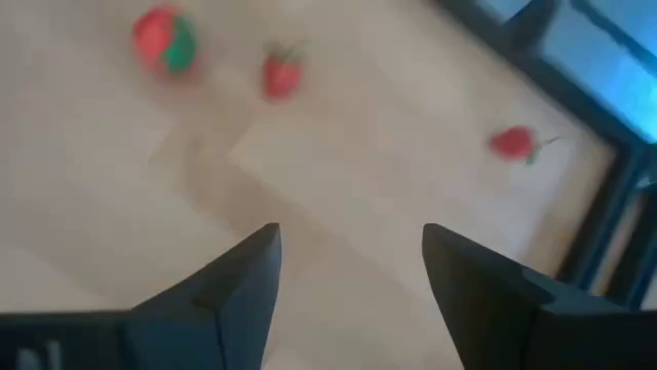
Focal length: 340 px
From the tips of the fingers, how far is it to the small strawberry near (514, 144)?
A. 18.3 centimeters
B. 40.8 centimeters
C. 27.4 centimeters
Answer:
C
